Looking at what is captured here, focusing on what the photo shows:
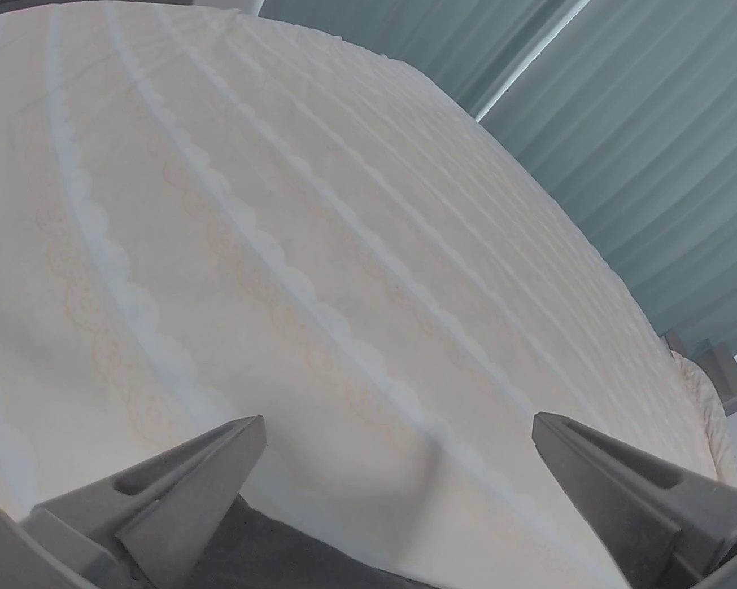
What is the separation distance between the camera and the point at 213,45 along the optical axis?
272 mm

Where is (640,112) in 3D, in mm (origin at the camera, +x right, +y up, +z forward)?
(1058, 710, 728)

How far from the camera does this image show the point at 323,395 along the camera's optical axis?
0.142 metres

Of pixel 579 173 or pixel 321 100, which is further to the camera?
pixel 579 173

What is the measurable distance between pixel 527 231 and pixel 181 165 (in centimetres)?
48.8

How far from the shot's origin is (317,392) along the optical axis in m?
0.141

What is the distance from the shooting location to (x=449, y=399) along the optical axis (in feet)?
0.587

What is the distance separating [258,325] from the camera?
14.4cm

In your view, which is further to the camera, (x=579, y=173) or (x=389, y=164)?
(x=579, y=173)

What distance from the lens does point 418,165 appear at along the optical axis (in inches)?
14.06

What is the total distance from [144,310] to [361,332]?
11.4 cm

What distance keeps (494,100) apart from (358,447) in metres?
1.396

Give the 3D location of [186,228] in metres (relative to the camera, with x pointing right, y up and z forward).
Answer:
(-0.102, 0.035, 0.148)

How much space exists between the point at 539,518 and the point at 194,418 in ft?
0.730

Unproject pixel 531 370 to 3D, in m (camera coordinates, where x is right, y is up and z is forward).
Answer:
(0.149, -0.072, 0.242)

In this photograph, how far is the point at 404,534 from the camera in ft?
0.392

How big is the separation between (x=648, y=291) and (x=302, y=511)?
5.330 ft

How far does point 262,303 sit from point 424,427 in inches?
4.46

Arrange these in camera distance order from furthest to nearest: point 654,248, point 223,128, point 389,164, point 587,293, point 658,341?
point 654,248, point 658,341, point 587,293, point 389,164, point 223,128

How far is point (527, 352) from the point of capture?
0.254m

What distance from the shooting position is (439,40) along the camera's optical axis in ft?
3.364

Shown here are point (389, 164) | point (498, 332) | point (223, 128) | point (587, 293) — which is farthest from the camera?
point (587, 293)

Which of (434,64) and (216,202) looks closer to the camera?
(216,202)
